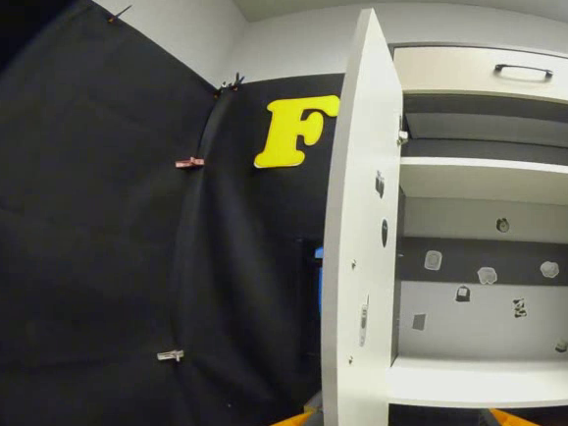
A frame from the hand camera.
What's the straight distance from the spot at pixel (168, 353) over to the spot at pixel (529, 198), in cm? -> 108.0 cm.
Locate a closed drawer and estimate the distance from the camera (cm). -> (519, 77), 28.1 cm
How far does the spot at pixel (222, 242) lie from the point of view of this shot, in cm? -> 91.1 cm.
